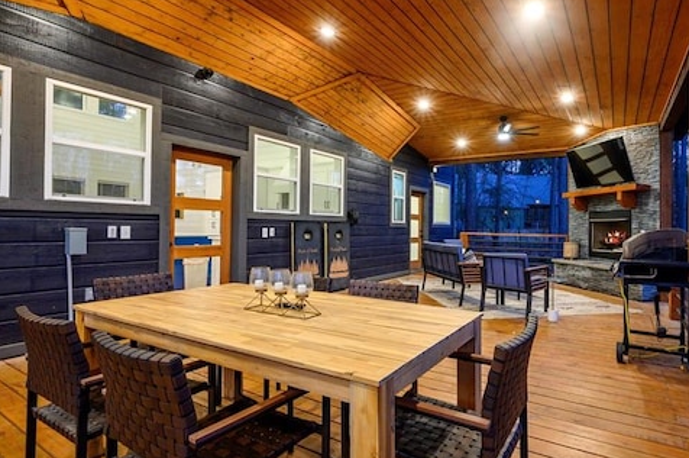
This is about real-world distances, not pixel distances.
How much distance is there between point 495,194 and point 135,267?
53.2 feet

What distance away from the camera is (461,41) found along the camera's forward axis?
3840 mm

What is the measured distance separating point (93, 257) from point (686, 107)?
701 cm

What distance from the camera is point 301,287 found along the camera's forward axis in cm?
201

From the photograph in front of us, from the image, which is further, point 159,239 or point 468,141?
point 468,141

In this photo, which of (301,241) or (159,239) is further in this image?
(301,241)

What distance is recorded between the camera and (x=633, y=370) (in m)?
2.90

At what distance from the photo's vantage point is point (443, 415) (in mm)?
1185

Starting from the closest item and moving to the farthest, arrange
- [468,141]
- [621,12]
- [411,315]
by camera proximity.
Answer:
[411,315] → [621,12] → [468,141]

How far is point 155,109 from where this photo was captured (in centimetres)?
441

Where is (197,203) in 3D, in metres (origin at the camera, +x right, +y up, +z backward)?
(-1.74, 0.31, -5.02)

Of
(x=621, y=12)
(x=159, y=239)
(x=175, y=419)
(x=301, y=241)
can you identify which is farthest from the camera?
(x=301, y=241)

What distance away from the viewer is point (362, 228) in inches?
296

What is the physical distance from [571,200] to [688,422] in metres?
6.21

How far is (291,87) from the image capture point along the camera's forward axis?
569 centimetres

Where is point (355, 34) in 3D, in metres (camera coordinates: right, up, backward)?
(0.14, 2.05, -4.14)

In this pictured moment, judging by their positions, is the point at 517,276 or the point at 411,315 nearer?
the point at 411,315

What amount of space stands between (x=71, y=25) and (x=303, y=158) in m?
3.06

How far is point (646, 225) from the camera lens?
19.5ft

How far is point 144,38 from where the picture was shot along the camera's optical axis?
426 cm

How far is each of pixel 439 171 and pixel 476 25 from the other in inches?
340

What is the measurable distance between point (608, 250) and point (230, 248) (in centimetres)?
657

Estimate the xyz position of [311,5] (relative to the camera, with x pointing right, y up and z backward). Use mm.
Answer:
(-276, 2044, -3634)
